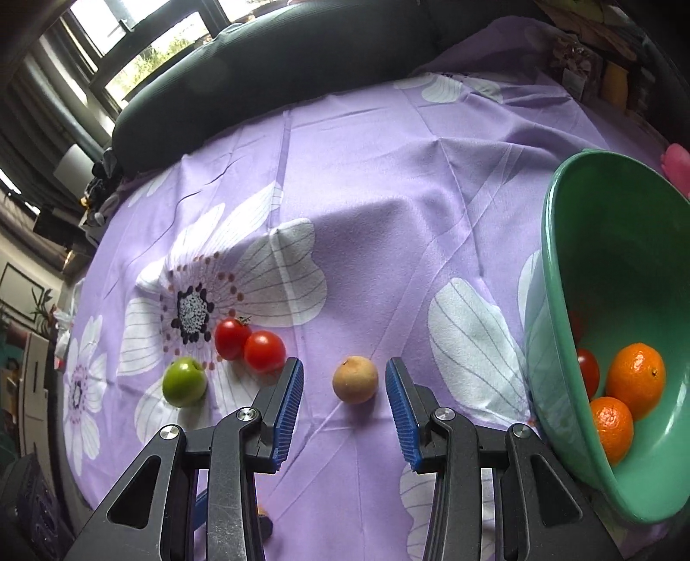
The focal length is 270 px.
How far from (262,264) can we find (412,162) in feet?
0.510

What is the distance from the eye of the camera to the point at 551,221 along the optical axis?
77 millimetres

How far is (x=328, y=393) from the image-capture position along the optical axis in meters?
0.153

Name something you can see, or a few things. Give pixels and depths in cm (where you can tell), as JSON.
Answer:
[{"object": "green bowl", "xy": [556, 276], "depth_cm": 6.8}, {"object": "tomato", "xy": [588, 372]}]

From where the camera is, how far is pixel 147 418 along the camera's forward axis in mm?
170

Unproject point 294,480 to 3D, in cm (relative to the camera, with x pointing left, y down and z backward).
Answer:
(3.0, 11.2, -13.2)

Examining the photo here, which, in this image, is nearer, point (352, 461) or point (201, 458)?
point (201, 458)

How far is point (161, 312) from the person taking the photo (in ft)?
0.656

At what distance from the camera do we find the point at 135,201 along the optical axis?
39.1 cm

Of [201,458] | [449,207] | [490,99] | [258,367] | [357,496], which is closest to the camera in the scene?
[201,458]

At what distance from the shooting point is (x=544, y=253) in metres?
0.075

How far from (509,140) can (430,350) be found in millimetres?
223

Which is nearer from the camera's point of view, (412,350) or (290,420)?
(290,420)

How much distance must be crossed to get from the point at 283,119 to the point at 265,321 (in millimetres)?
319

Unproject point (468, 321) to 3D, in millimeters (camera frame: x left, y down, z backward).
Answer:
(-60, 12, -118)

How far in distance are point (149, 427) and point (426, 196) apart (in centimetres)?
29.5

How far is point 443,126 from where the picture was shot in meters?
0.229

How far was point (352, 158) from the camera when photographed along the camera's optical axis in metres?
0.238
